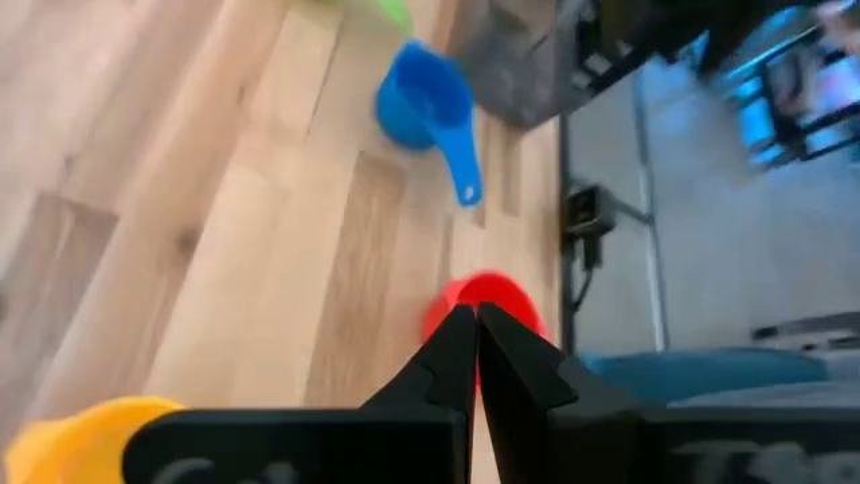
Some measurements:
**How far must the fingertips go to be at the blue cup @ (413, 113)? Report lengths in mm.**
Straight-line range from the fingertips to the blue cup @ (413, 113): 268 mm.

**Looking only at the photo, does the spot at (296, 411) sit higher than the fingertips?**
No.

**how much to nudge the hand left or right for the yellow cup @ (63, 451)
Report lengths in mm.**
I need to move sideways to line up with the yellow cup @ (63, 451), and the move is 173 mm left.

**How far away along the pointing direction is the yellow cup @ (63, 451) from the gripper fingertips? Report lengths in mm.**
Looking down the gripper's axis, the fingertips are behind the yellow cup @ (63, 451) by 50 mm.

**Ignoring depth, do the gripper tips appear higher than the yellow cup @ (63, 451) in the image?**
Yes.

